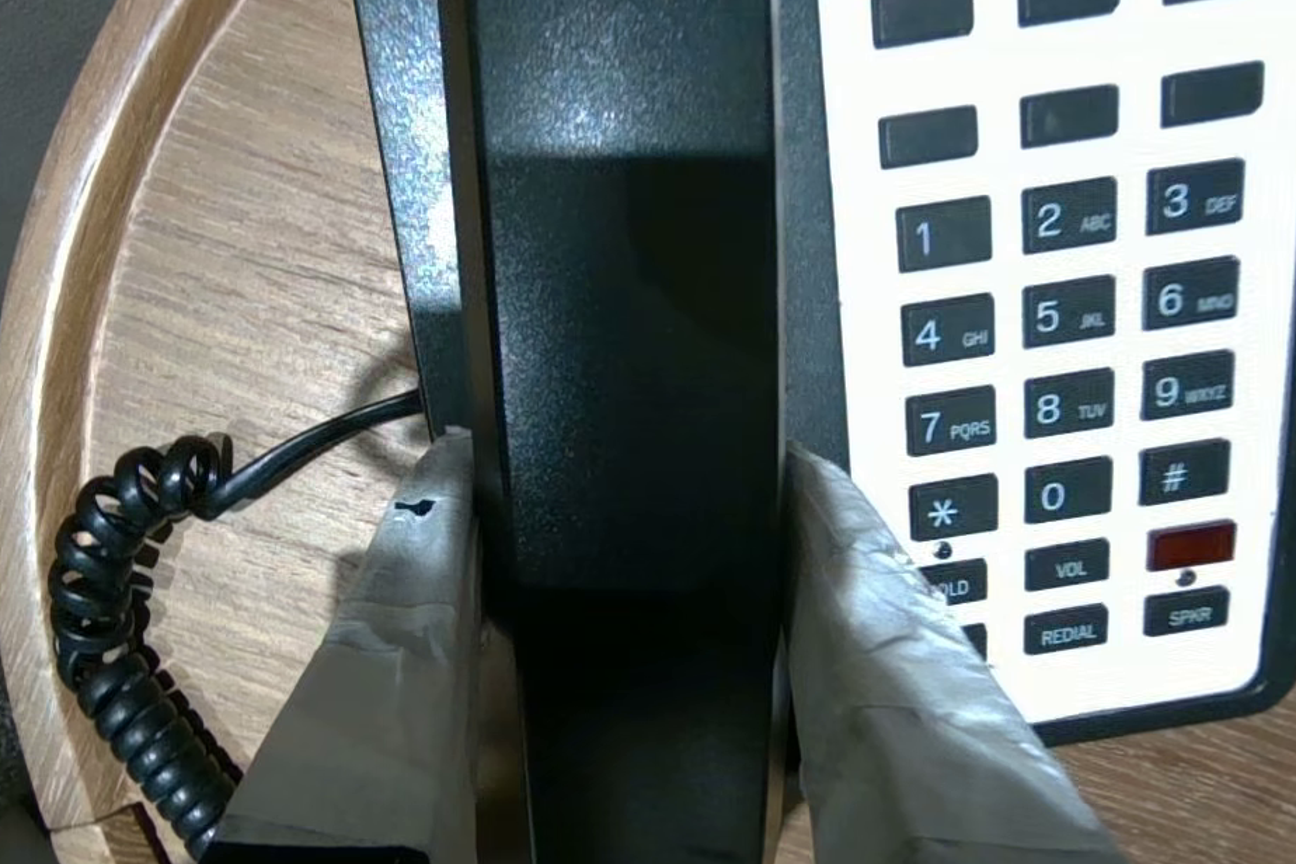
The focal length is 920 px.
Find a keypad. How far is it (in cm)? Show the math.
Position in the image: (1066, 211)
Edges: (1024, 221), (1115, 209)
Size in the image = √((1115 - 1024)² + (221 - 209)²) = 92 px
Physical size ≈ 1.5 cm
Distance = focal length · physical size / size in the image = 920 · 1.5 / 92 = 15.0 cm
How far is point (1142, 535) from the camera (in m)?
0.159
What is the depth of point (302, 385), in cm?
18.2
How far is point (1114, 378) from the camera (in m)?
0.151
